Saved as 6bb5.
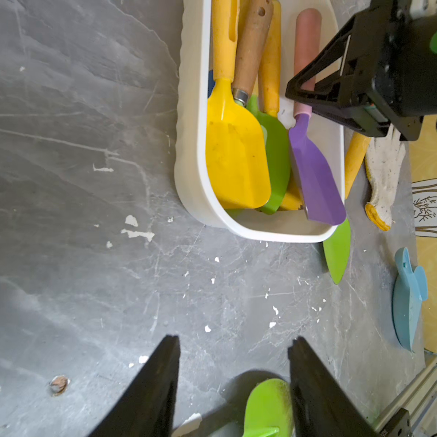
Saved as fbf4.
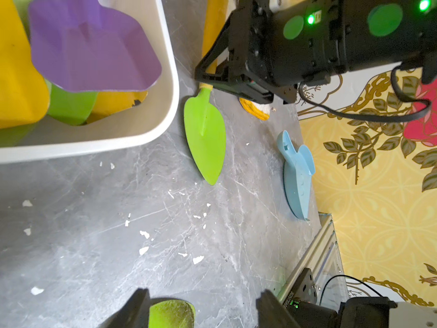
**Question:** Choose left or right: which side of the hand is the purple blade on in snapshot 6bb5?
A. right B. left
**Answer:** A.

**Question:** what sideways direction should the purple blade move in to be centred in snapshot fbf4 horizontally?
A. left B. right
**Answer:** B.

